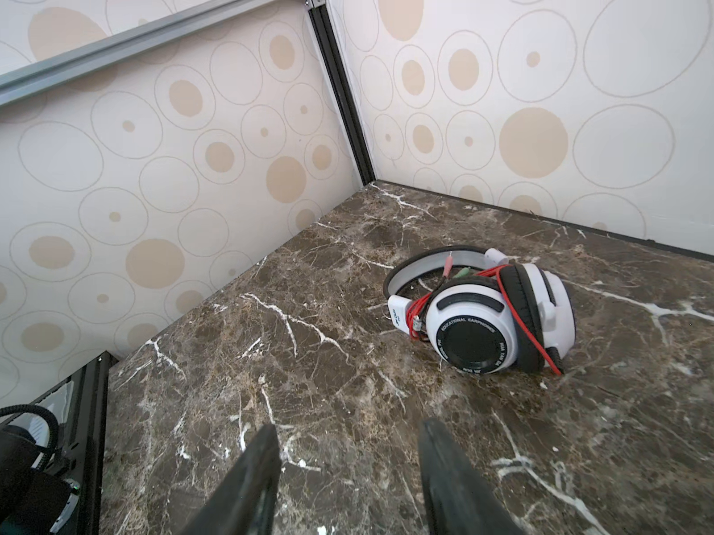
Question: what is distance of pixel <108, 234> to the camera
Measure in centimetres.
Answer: Roughly 56 centimetres

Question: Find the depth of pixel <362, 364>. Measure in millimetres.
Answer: Roughly 396 millimetres

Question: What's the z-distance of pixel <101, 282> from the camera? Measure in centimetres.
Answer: Roughly 58 centimetres

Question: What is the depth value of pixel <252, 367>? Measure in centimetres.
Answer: Roughly 46 centimetres

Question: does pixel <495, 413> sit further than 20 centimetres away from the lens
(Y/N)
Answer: Y

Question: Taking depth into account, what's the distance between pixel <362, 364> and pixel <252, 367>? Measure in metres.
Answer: Roughly 0.18 metres

